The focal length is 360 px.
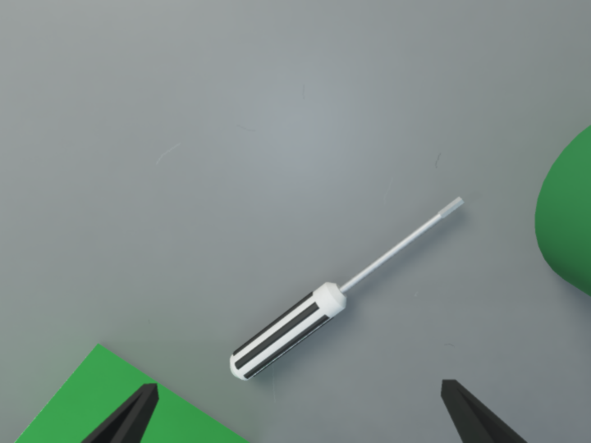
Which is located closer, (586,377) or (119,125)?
(119,125)

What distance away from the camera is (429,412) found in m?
0.177

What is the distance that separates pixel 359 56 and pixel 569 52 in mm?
75

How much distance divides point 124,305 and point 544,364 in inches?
7.68

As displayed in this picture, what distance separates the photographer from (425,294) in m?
0.158

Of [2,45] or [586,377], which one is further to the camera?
[586,377]

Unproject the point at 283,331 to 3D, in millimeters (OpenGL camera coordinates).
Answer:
(-5, -45, -149)

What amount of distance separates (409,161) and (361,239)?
0.037 m

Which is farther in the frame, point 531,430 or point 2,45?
point 531,430

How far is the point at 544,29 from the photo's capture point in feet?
0.415

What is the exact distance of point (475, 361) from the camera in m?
0.168

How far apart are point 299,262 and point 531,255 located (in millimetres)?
98

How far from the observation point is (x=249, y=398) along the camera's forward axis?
17.5 cm

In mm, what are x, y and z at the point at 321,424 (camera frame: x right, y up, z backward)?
(13, -101, -180)

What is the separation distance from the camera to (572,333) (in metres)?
0.164

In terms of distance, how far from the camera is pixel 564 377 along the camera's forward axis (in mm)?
171

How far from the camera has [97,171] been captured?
0.141 metres
